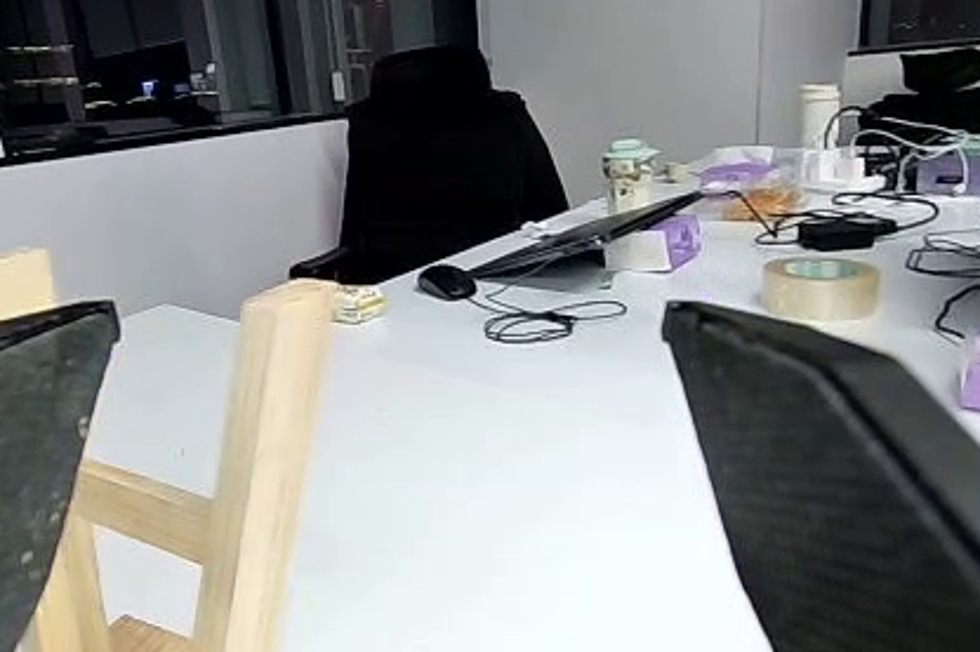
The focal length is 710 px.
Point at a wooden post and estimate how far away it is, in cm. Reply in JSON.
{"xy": [283, 321], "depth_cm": 24.1}
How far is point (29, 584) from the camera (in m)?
0.080
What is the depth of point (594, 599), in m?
0.407
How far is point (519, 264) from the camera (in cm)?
100.3
